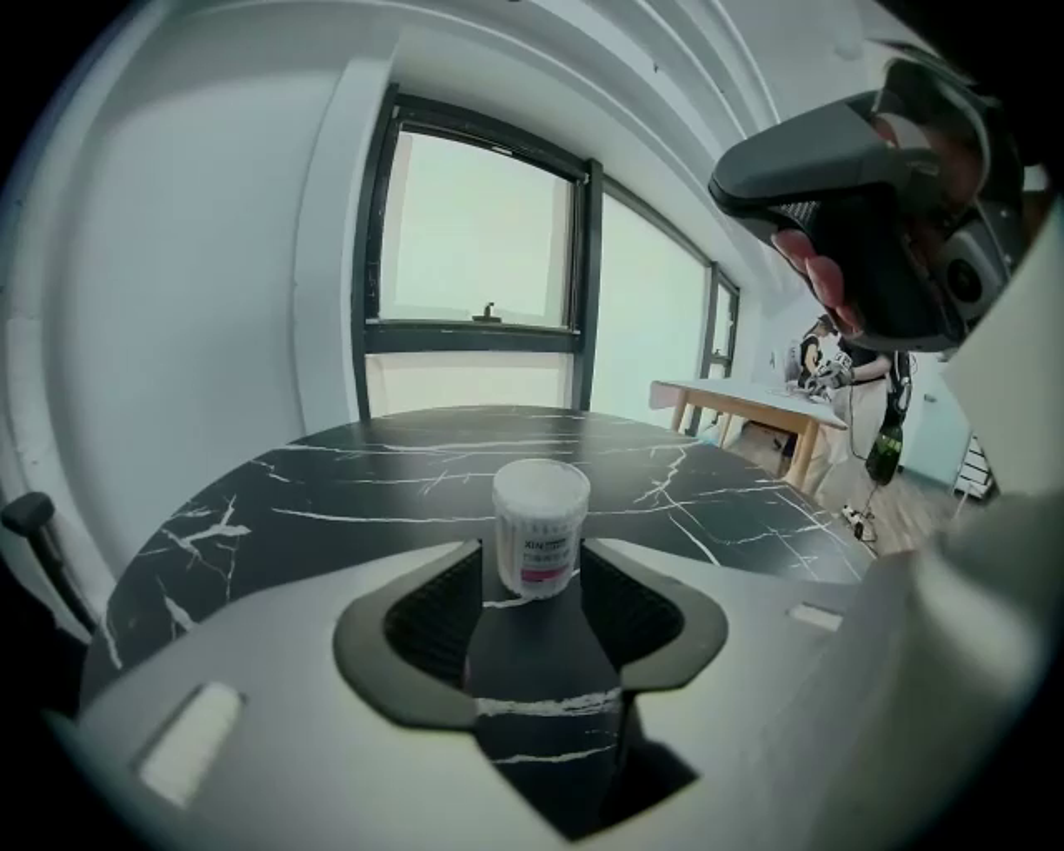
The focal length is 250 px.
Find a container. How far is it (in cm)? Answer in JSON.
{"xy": [541, 529], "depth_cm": 12.0}
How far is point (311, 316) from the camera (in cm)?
35.1
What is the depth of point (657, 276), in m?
1.398
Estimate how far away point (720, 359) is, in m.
2.337
